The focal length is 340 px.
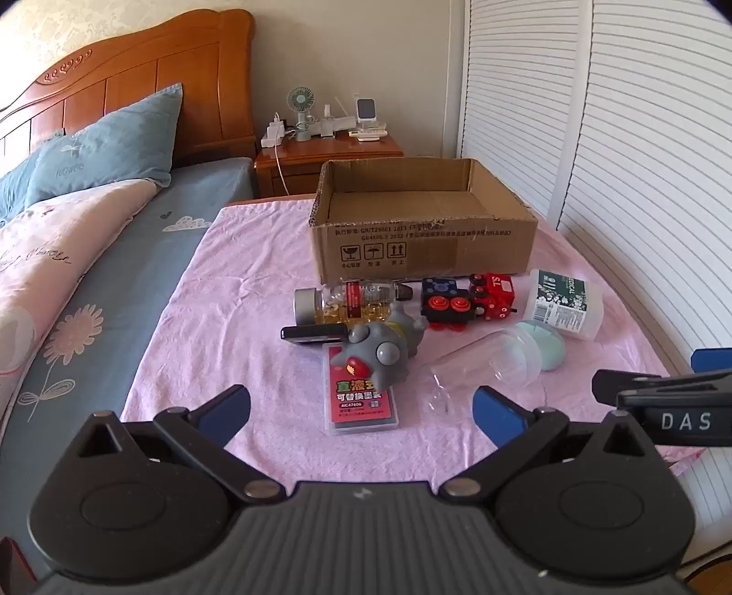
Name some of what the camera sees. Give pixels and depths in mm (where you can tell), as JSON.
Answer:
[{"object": "wooden nightstand", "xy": [330, 156]}, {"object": "white tub", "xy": [565, 305], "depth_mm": 289}, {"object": "mint case", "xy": [551, 350], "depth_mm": 273}, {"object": "clear cup", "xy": [485, 373]}, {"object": "red card pack", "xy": [362, 403], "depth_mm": 255}, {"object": "pink cloth", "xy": [256, 321], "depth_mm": 343}]

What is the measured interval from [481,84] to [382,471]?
1292 mm

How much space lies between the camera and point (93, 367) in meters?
0.387

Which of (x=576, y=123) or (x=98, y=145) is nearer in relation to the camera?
(x=576, y=123)

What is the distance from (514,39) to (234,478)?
1177 mm

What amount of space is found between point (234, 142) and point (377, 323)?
43.40 inches

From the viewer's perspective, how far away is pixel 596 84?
458 mm

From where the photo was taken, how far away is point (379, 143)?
107.3 centimetres

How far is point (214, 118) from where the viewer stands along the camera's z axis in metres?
1.002

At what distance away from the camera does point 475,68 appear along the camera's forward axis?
1.024 meters

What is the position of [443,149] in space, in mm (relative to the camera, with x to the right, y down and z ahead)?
(363, -707, 1386)

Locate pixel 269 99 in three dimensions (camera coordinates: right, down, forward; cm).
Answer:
(-36.5, -82.1, 113.6)

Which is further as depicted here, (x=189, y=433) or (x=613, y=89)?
(x=613, y=89)

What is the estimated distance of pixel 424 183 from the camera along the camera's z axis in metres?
0.547

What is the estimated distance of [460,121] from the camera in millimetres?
1261

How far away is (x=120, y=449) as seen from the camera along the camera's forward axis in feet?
0.205

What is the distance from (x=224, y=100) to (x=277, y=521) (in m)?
1.284

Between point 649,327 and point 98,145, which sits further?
point 98,145
